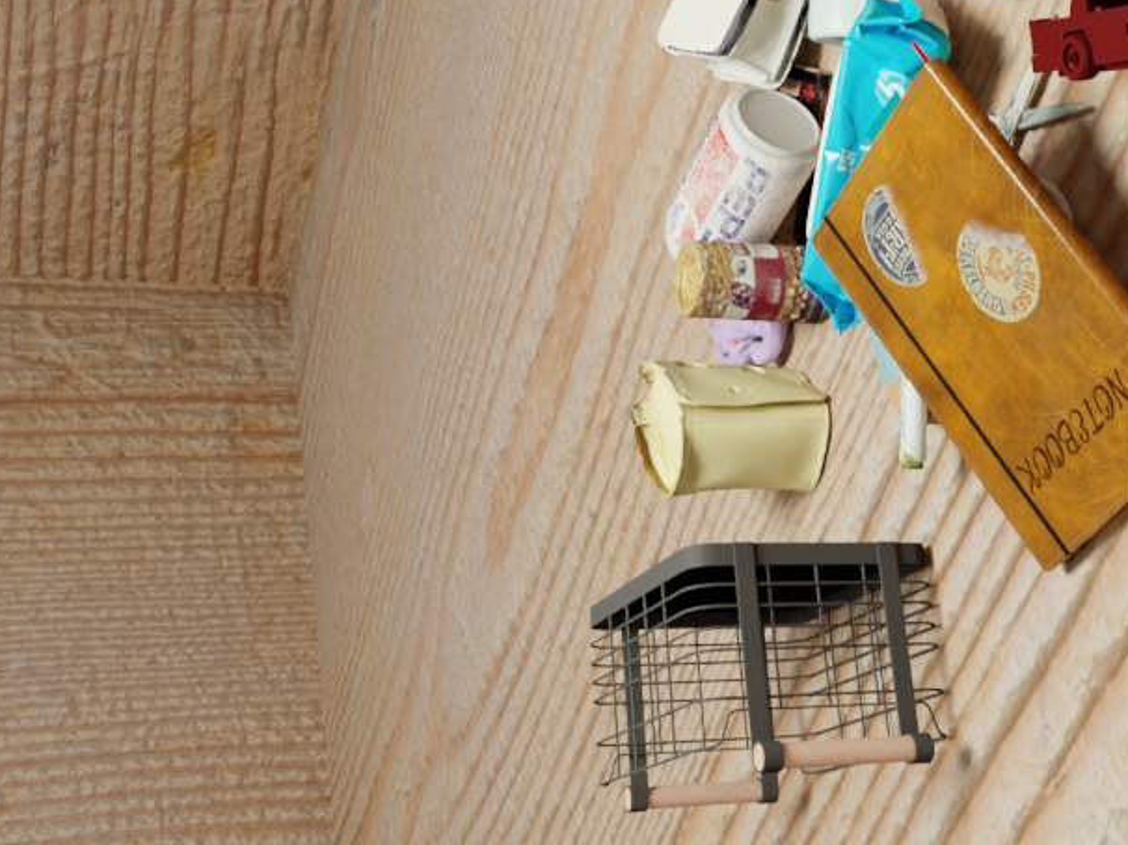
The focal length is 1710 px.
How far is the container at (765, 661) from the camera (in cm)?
108.0
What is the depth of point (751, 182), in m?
1.197
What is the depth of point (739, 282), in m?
1.180
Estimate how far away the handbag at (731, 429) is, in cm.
122.4
